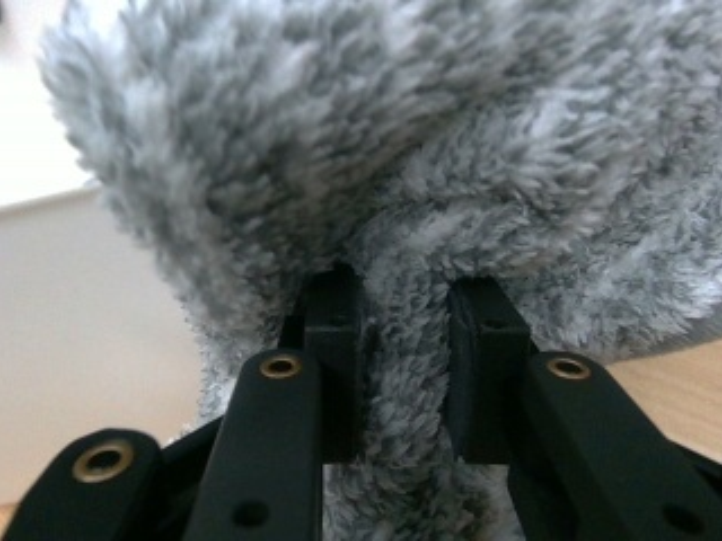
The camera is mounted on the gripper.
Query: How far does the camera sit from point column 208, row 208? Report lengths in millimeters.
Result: Point column 208, row 208 sits about 70 millimeters away.
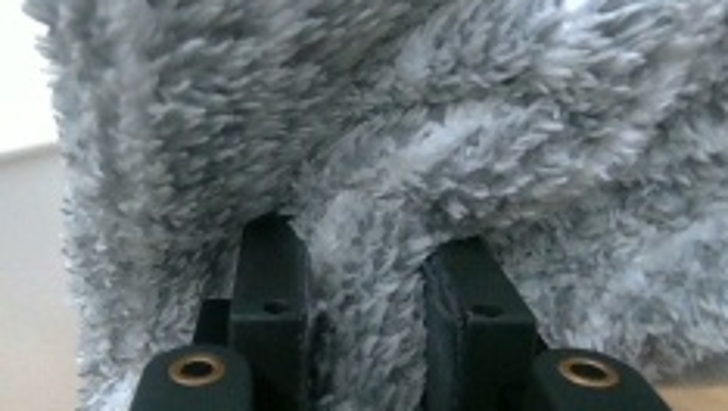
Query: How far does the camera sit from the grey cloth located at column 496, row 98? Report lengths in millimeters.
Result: The grey cloth located at column 496, row 98 sits about 83 millimeters away.
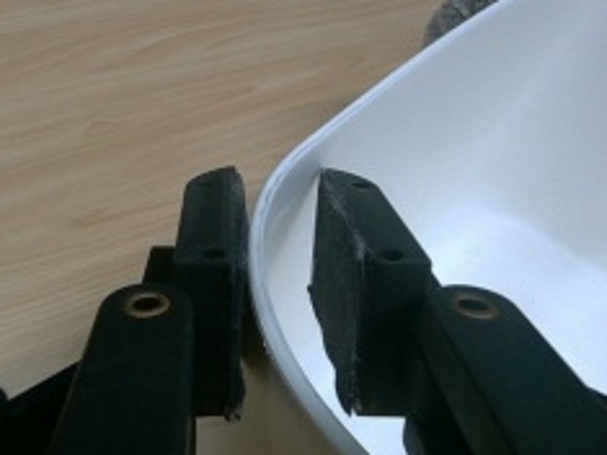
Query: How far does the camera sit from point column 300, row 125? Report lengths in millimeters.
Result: Point column 300, row 125 sits about 338 millimeters away.
